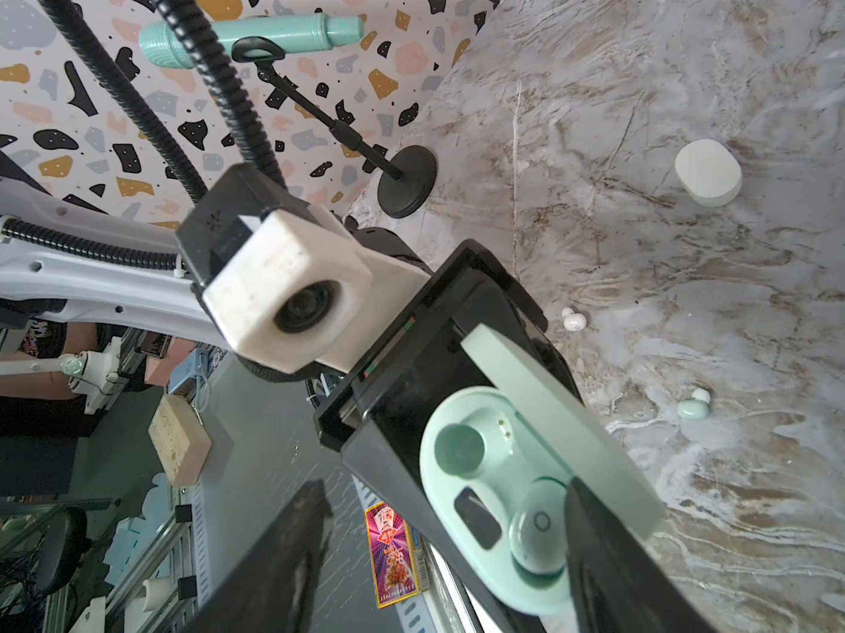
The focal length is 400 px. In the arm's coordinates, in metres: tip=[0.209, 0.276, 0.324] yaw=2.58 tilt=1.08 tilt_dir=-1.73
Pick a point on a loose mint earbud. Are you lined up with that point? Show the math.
Loose mint earbud: at (693, 407)
Going straight down, the gripper lands at: (497, 499)
Offset right in the picture ~ 0.030 m
Offset up in the picture ~ 0.057 m
Picture right, in the arm's axes = (cos(yaw), sin(yaw)) = (cos(2.58), sin(2.58)) = (-0.846, 0.533)
Picture up, in the arm's axes = (-sin(yaw), cos(yaw)) = (-0.533, -0.846)
Move = offset right * picture right + offset up * picture up = 0.030 * (-0.846, 0.533) + 0.057 * (-0.533, -0.846) = (-0.056, -0.032) m
Goal = tip + move = (0.209, 0.276) + (-0.056, -0.032) = (0.153, 0.244) m
Length of the move = sqrt((-0.056)**2 + (-0.032)**2) = 0.064 m
Lined up (within 0.02 m)? 0.064 >= 0.02, so no
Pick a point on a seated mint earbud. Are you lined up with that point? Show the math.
Seated mint earbud: at (538, 527)
Going straight down, the gripper lands at: (497, 499)
Offset right in the picture ~ 0.011 m
Offset up in the picture ~ -0.007 m
Picture right, in the arm's axes = (cos(yaw), sin(yaw)) = (cos(2.58), sin(2.58)) = (-0.846, 0.533)
Picture up, in the arm's axes = (-sin(yaw), cos(yaw)) = (-0.533, -0.846)
Move = offset right * picture right + offset up * picture up = 0.011 * (-0.846, 0.533) + (-0.007) * (-0.533, -0.846) = (-0.006, 0.012) m
Goal = tip + move = (0.209, 0.276) + (-0.006, 0.012) = (0.203, 0.288) m
Length of the move = sqrt((-0.006)**2 + 0.012**2) = 0.013 m
Lined up (within 0.02 m)? 0.013 < 0.02, so yes
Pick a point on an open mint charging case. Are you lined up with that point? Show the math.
Open mint charging case: at (492, 478)
Going straight down, the gripper lands at: (497, 499)
Offset right in the picture ~ -0.002 m
Offset up in the picture ~ 0.005 m
Picture right, in the arm's axes = (cos(yaw), sin(yaw)) = (cos(2.58), sin(2.58)) = (-0.846, 0.533)
Picture up, in the arm's axes = (-sin(yaw), cos(yaw)) = (-0.533, -0.846)
Move = offset right * picture right + offset up * picture up = -0.002 * (-0.846, 0.533) + 0.005 * (-0.533, -0.846) = (-0.001, -0.005) m
Goal = tip + move = (0.209, 0.276) + (-0.001, -0.005) = (0.208, 0.271) m
Length of the move = sqrt((-0.001)**2 + (-0.005)**2) = 0.005 m
Lined up (within 0.02 m)? 0.005 < 0.02, so yes
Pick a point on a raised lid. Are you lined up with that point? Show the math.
Raised lid: at (551, 407)
Going straight down, the gripper lands at: (497, 499)
Offset right in the picture ~ 0.028 m
Offset up in the picture ~ 0.017 m
Picture right, in the arm's axes = (cos(yaw), sin(yaw)) = (cos(2.58), sin(2.58)) = (-0.846, 0.533)
Picture up, in the arm's axes = (-sin(yaw), cos(yaw)) = (-0.533, -0.846)
Move = offset right * picture right + offset up * picture up = 0.028 * (-0.846, 0.533) + 0.017 * (-0.533, -0.846) = (-0.033, 0.001) m
Goal = tip + move = (0.209, 0.276) + (-0.033, 0.001) = (0.176, 0.277) m
Length of the move = sqrt((-0.033)**2 + 0.001**2) = 0.033 m
Lined up (within 0.02 m)? 0.033 >= 0.02, so no
